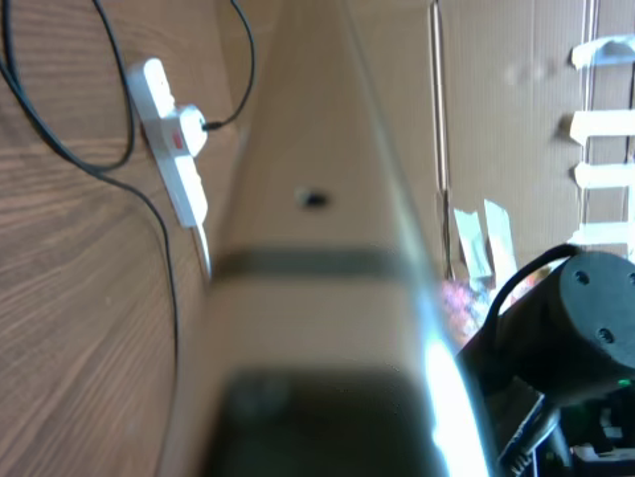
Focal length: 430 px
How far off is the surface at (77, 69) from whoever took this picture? 0.375 metres.
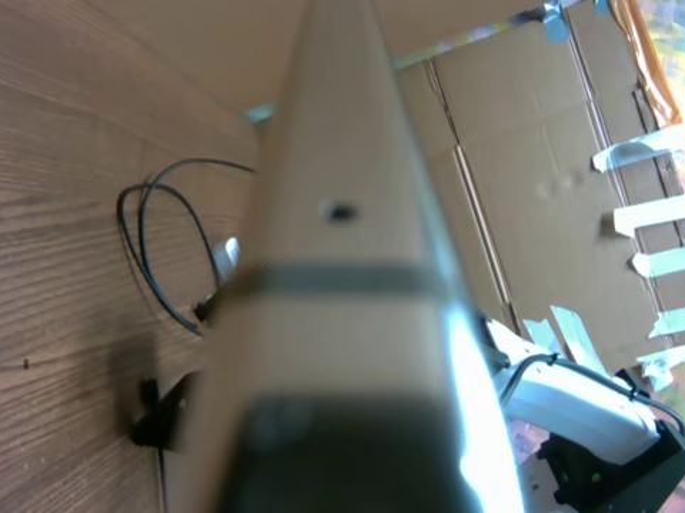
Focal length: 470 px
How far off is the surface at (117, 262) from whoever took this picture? 0.436 metres.
